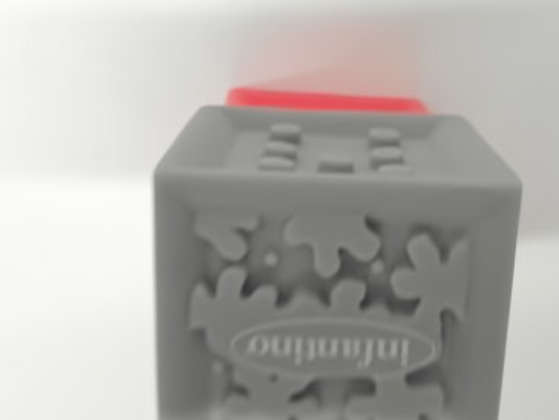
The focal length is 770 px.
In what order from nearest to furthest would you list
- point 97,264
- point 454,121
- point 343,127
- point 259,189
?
point 259,189
point 343,127
point 454,121
point 97,264

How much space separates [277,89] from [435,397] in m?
0.115

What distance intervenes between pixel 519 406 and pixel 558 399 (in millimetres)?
12

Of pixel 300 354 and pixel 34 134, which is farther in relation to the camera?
pixel 34 134

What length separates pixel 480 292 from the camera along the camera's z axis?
12.0cm

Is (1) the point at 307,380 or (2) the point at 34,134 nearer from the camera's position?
(1) the point at 307,380

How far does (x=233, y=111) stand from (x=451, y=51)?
0.242ft

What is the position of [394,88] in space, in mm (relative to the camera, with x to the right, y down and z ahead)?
(32, -34, 214)

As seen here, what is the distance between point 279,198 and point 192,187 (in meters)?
0.013

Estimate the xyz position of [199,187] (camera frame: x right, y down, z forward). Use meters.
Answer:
(-0.012, -0.003, 0.118)

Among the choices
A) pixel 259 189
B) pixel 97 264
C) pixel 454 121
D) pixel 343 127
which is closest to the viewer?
pixel 259 189

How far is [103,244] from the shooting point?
23.3 cm

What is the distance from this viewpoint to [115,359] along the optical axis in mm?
244

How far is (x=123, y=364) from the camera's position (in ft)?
0.800

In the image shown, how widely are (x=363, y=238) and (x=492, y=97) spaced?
0.366 feet

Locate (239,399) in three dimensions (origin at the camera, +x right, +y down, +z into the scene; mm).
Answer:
(-7, 31, 128)

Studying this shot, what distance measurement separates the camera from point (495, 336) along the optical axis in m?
0.123

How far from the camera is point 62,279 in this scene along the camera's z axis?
0.237 meters

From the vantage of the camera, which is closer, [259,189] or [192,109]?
[259,189]

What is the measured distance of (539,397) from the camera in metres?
0.238

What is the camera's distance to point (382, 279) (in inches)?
4.80

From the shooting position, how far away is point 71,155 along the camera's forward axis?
0.226 metres

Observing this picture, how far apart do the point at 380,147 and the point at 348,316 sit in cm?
3.7
